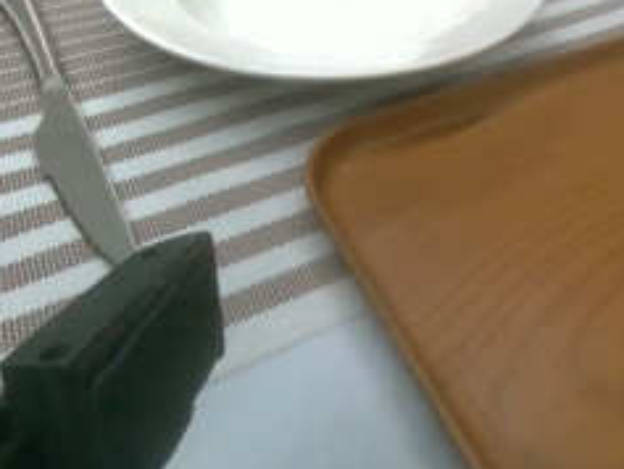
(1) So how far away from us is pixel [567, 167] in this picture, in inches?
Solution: Maybe 8.4 in.
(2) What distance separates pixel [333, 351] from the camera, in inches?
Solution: Close to 7.0 in.
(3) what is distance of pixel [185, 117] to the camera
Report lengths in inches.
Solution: 9.9 in from the camera.
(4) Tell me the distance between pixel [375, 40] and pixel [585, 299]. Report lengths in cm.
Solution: Straight line: 15.7 cm.
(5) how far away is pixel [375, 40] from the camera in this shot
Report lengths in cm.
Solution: Pixel [375, 40] sits about 26.8 cm away.
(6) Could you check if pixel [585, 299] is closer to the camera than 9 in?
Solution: Yep
